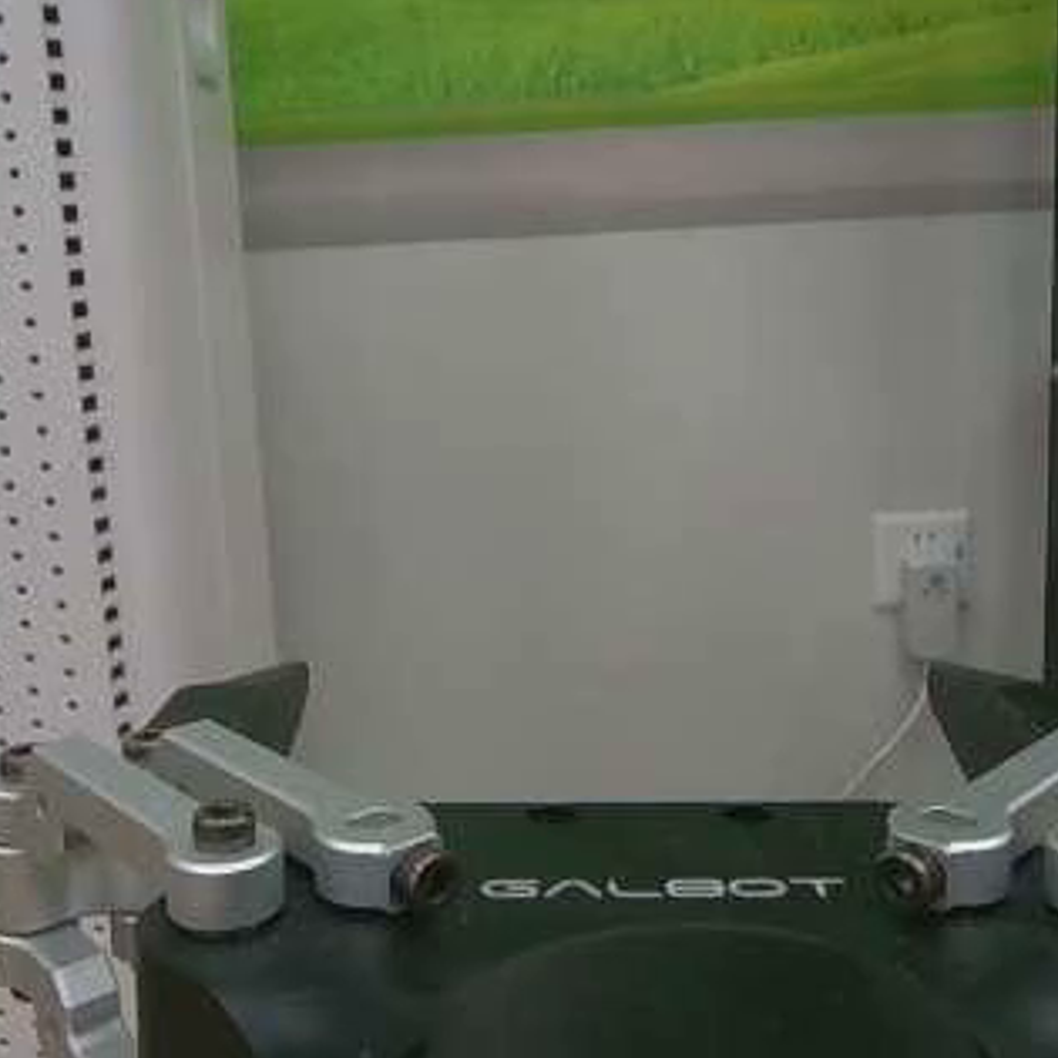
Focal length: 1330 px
Can you tell whether the wall socket near (925, 549) is broader than 0.1 m? Yes or no?
=> No.
Compute the depth of the wall socket near (925, 549) in camera coordinates.
=> 1.13 m.
